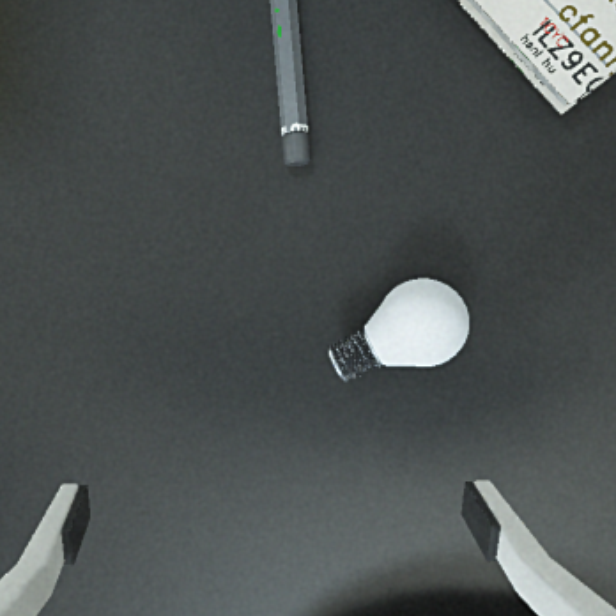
What is the depth separation between the bulb at [406, 330] and pixel [110, 436], the farther of the two? Answer: 4.7 cm
What's the depth to pixel [397, 46]? Answer: 21.7 cm
Estimate how far from the lens the pencil at [285, 20] is. Answer: 21.4 cm
Pixel [177, 517] — depth? Answer: 23.5 cm
What distance separates pixel [207, 273] from the camera? Answer: 23.0 cm
At what distance from the camera does pixel [576, 365] appear? Answer: 21.1 cm
